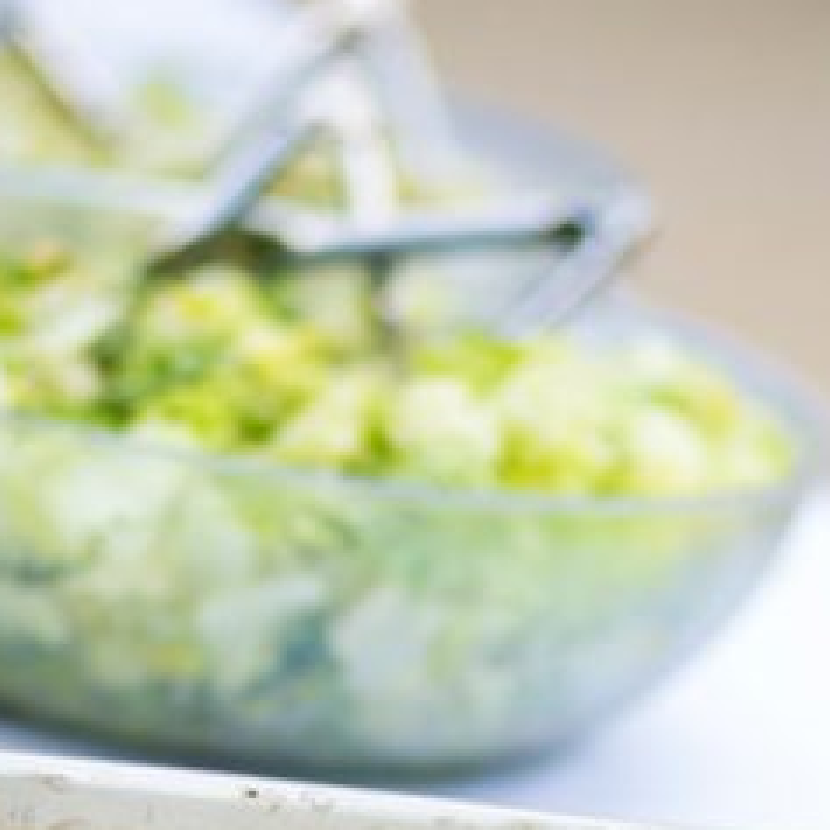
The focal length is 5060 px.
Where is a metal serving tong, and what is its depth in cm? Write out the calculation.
Pixel: (400, 229)
Edges: (194, 204), (632, 253)
Size in pixels = √((632 - 194)² + (253 - 204)²) = 441 px
Real size ≈ 16.2 cm
Distance from the camera = focal length · real size / size in pixels = 5060 · 16.2 / 441 = 185.9 cm
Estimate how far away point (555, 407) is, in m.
1.749
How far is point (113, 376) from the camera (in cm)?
174.6
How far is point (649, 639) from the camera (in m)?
1.726
